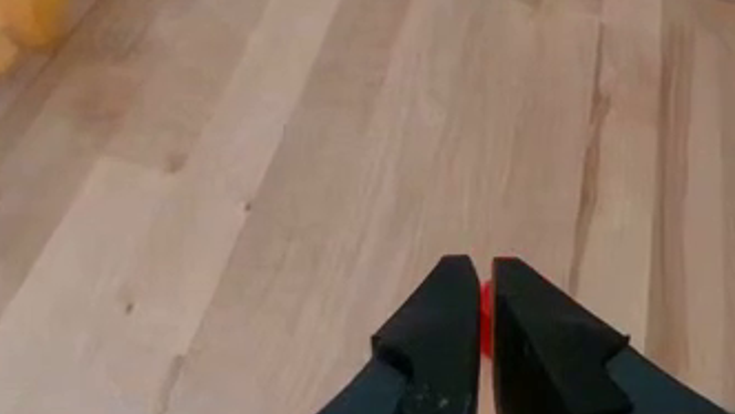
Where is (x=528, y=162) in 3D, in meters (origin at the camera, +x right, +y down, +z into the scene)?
(0.103, -0.029, 0.457)

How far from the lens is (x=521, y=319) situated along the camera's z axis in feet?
0.275

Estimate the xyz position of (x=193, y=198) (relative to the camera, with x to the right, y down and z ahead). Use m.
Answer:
(-0.099, -0.005, 0.417)

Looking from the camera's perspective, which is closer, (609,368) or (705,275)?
(609,368)

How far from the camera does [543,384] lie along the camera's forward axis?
0.234 ft

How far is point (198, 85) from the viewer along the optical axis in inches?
18.03

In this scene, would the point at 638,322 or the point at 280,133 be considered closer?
the point at 638,322

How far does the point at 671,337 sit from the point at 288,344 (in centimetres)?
21.6

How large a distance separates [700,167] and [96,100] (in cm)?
39.3

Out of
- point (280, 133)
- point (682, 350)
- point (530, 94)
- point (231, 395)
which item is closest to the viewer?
point (231, 395)

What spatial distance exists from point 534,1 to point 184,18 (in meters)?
0.258

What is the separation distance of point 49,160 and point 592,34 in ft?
1.250

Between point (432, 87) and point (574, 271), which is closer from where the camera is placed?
point (574, 271)

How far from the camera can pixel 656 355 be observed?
1.311ft

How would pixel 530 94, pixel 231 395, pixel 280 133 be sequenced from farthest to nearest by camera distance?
pixel 530 94
pixel 280 133
pixel 231 395

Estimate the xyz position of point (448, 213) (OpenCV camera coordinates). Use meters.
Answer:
(0.049, 0.004, 0.431)

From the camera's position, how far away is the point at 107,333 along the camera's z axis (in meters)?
0.371

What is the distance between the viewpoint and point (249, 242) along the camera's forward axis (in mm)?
406

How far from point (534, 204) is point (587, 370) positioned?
381 mm

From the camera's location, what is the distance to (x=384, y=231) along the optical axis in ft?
1.377

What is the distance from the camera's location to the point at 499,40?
0.511 metres

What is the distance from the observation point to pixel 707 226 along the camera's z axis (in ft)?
1.469

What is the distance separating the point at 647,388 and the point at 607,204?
402mm
